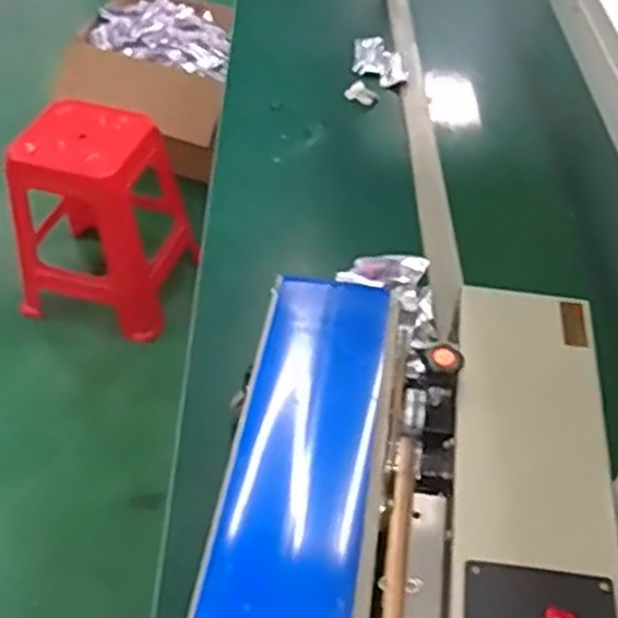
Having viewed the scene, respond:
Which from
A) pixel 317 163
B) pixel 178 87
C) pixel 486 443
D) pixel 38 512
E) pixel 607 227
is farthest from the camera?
pixel 178 87

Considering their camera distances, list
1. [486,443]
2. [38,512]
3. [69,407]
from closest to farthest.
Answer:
[486,443]
[38,512]
[69,407]

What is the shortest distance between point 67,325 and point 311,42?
101.0 centimetres

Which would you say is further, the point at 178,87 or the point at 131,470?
the point at 178,87

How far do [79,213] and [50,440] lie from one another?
633mm

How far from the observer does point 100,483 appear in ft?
5.70

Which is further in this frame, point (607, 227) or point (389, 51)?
point (389, 51)

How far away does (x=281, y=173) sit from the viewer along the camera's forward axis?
1309 millimetres

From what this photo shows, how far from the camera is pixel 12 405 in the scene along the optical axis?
6.439 ft

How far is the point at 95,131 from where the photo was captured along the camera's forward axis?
1.84 m

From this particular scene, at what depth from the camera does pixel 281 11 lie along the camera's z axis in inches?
65.59

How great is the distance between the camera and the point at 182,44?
228.9 centimetres

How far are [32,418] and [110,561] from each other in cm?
47.8

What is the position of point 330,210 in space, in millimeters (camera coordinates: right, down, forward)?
(37, -168, 1287)

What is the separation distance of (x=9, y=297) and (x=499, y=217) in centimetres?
143.6

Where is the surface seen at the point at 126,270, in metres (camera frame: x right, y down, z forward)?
(-0.450, -0.096, 1.920)

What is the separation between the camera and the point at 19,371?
202.5 cm

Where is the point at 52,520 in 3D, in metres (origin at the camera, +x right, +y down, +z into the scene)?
(-0.555, 0.461, 1.694)

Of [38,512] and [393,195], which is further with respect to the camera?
[38,512]

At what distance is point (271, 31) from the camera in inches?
63.24

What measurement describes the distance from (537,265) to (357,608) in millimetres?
799

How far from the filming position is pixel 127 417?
185.0 centimetres

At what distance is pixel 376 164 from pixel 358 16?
0.52 m
